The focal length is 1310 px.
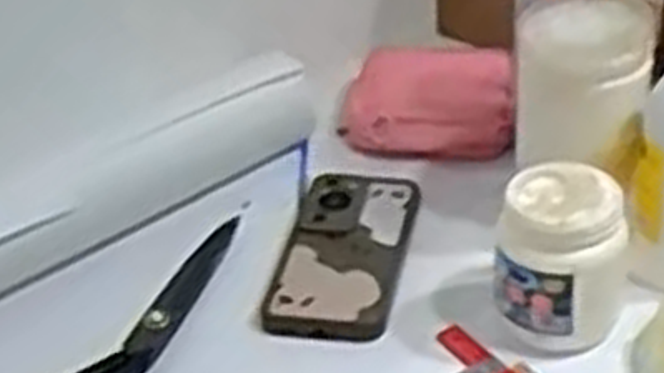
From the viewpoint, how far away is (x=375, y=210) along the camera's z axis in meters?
0.894

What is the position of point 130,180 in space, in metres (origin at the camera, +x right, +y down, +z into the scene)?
(-0.136, -0.004, 0.907)

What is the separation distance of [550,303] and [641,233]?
9.4 centimetres

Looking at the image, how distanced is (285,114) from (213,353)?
0.243m

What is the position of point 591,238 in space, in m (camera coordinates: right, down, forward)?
(0.146, 0.029, 0.730)

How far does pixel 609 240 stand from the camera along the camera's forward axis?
73.3cm

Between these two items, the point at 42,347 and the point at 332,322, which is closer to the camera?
the point at 332,322

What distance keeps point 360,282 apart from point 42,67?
256 mm

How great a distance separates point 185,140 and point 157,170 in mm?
28

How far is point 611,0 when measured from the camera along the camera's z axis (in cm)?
82.9

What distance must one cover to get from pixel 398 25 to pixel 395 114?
128 mm

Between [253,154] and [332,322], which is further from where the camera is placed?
[253,154]

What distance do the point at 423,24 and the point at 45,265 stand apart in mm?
392

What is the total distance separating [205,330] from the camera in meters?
0.819

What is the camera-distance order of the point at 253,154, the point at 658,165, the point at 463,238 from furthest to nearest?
1. the point at 253,154
2. the point at 463,238
3. the point at 658,165

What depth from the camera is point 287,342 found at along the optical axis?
2.624 feet

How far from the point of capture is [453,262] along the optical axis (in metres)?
0.856

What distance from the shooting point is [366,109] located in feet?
3.242

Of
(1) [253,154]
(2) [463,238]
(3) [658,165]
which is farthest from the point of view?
(1) [253,154]

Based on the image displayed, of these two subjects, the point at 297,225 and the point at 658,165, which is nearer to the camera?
the point at 658,165

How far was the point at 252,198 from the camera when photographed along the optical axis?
0.933 metres

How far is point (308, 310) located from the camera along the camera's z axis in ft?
2.673

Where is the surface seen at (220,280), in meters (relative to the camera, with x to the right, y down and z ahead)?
(-0.071, 0.061, 0.852)
